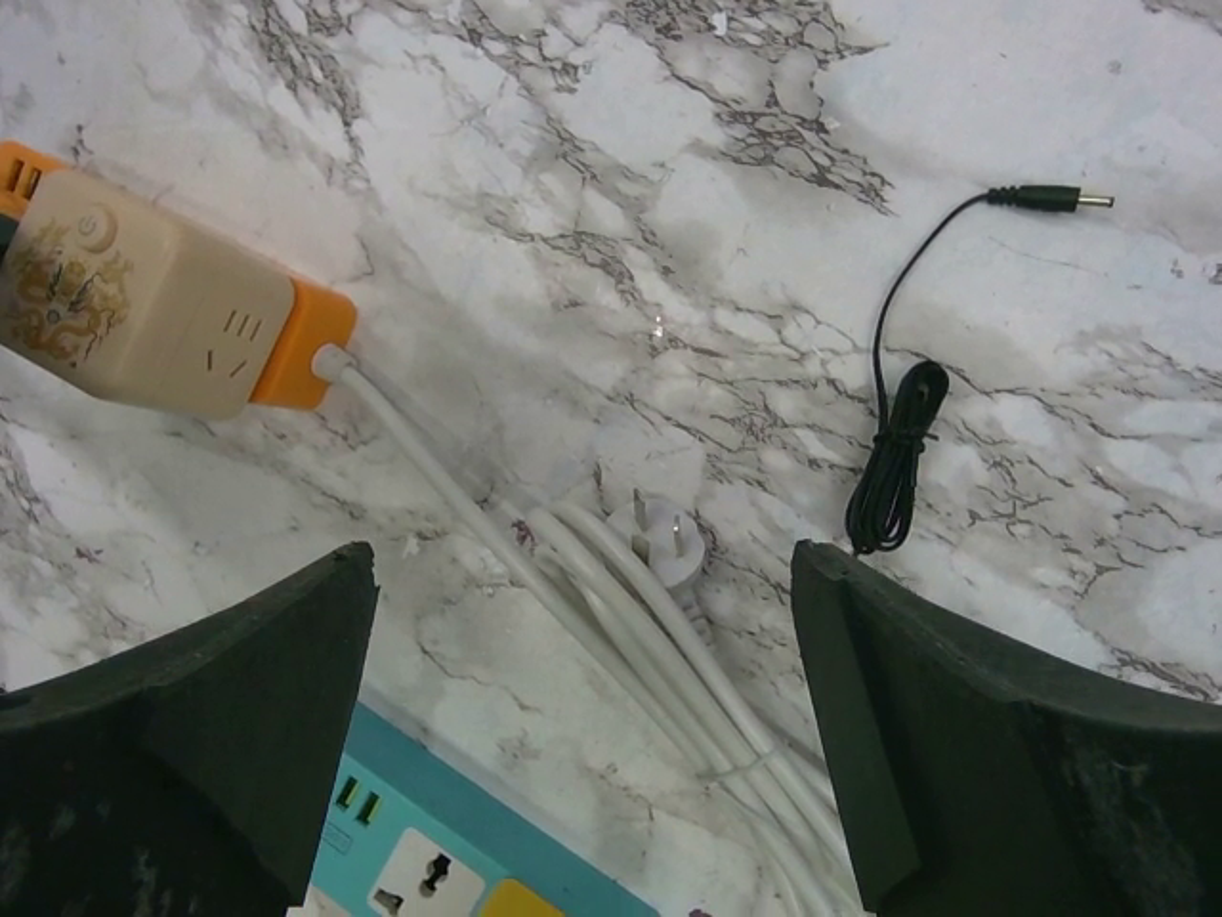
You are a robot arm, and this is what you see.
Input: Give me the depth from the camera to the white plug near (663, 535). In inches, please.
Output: Depth: 9.4in.
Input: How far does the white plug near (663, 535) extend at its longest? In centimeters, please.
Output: I'd guess 3.1cm.
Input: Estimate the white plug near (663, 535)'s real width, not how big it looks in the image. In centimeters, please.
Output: I'd put it at 2.2cm.
